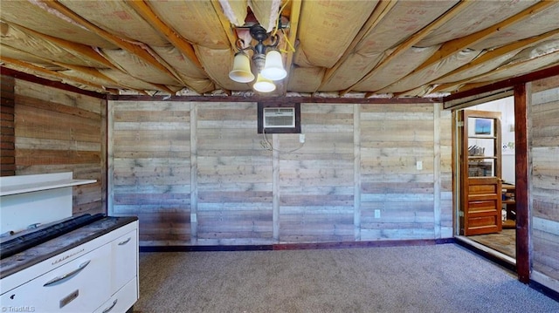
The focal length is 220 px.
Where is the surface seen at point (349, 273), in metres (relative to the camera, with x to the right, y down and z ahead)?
(0.80, 1.32, 2.46)

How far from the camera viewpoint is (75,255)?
134cm

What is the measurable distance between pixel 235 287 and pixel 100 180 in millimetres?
2364

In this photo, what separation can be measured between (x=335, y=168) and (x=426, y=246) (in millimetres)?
1717

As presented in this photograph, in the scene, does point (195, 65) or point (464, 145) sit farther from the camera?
point (464, 145)

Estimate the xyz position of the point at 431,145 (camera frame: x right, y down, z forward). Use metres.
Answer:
(2.24, -0.17, 3.21)

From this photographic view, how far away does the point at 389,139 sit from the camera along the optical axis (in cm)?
319

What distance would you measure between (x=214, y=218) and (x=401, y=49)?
2.88 metres

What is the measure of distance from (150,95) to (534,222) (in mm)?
4709

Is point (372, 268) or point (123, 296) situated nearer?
point (123, 296)

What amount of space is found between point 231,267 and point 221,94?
2.26 meters

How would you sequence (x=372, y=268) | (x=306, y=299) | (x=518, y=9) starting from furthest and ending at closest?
(x=372, y=268) → (x=306, y=299) → (x=518, y=9)

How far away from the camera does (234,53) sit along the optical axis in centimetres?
177

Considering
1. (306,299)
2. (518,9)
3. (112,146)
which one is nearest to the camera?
(518,9)

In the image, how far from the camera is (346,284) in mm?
2250

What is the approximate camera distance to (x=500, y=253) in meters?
2.73

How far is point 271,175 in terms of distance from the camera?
312 centimetres

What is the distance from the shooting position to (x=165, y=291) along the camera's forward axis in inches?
84.4

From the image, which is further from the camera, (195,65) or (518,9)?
(195,65)

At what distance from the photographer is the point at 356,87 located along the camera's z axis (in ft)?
8.91

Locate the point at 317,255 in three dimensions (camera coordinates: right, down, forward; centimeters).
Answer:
(51, 132, 291)

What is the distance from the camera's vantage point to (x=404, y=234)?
10.4ft

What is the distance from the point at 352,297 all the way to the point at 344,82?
7.28 ft
